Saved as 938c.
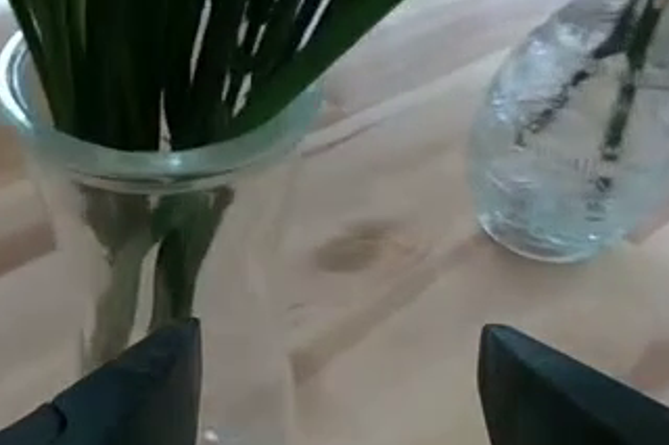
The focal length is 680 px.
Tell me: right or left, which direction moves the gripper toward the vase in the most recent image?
right
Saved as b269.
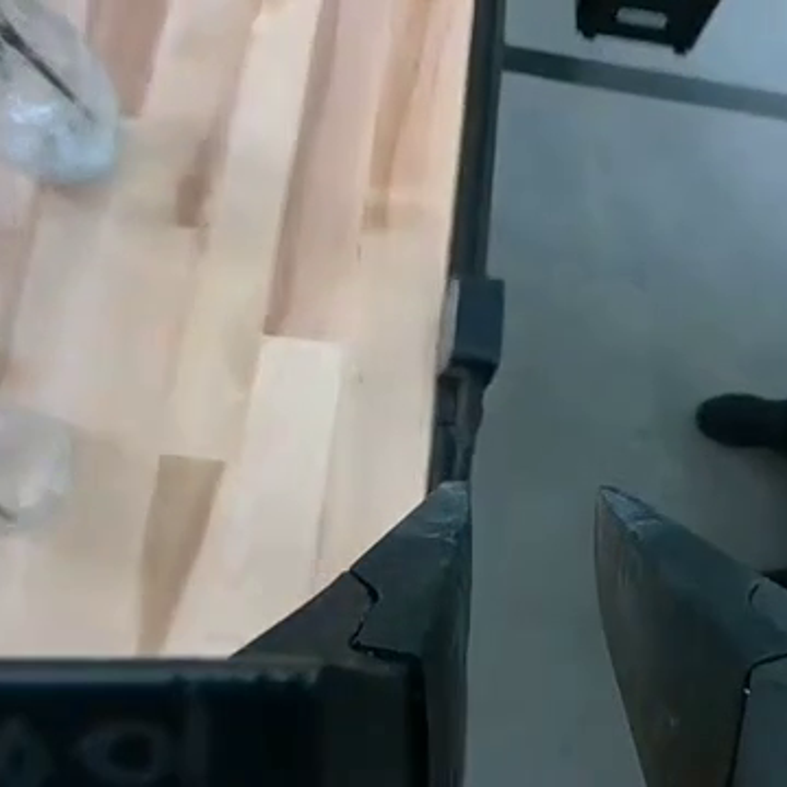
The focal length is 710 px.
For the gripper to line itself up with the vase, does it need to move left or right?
left
